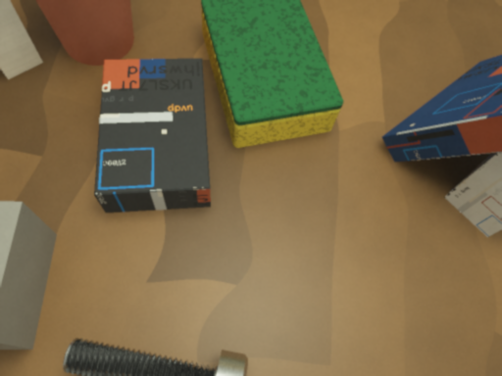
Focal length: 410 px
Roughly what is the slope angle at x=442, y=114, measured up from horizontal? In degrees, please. 59
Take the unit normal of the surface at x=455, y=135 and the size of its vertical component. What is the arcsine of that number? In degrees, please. 0
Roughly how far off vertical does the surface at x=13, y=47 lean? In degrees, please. 0
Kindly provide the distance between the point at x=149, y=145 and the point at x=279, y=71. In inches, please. 3.7
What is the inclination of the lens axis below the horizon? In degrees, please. 64
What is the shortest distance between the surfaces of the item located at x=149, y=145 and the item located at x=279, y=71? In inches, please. 0.3
